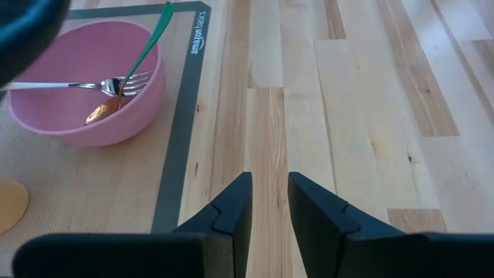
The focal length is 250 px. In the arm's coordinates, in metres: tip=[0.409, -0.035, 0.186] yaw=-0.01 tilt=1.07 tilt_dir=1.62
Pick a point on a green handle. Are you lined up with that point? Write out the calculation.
Green handle: pixel (150, 42)
Spot straight below the gripper: (279, 269)
Gap right in the image ≈ -0.115 m
Gap up in the image ≈ 0.188 m
Image right, in the arm's axes = (cos(yaw), sin(yaw)) = (cos(-0.01), sin(-0.01)) = (1.000, -0.010)
Image up, in the arm's axes = (-sin(yaw), cos(yaw)) = (0.010, 1.000)
Move = gap right × image right + gap up × image up = -0.115 × (1.000, -0.010) + 0.188 × (0.010, 1.000) = (-0.113, 0.189) m
Goal = tip + move = (0.409, -0.035) + (-0.113, 0.189) = (0.296, 0.154) m
Distance to move = √((-0.113)² + 0.189²) = 0.220 m
Lined up (within 0.02 m)? 0.220 ≥ 0.02, so no
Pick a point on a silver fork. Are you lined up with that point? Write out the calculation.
Silver fork: pixel (77, 85)
Spot straight below the gripper: (279, 269)
Gap right in the image ≈ -0.205 m
Gap up in the image ≈ 0.167 m
Image right, in the arm's axes = (cos(yaw), sin(yaw)) = (cos(-0.01), sin(-0.01)) = (1.000, -0.010)
Image up, in the arm's axes = (-sin(yaw), cos(yaw)) = (0.010, 1.000)
Move = gap right × image right + gap up × image up = -0.205 × (1.000, -0.010) + 0.167 × (0.010, 1.000) = (-0.203, 0.169) m
Goal = tip + move = (0.409, -0.035) + (-0.203, 0.169) = (0.206, 0.134) m
Distance to move = √((-0.203)² + 0.169²) = 0.264 m
Lined up (within 0.02 m)? 0.264 ≥ 0.02, so no
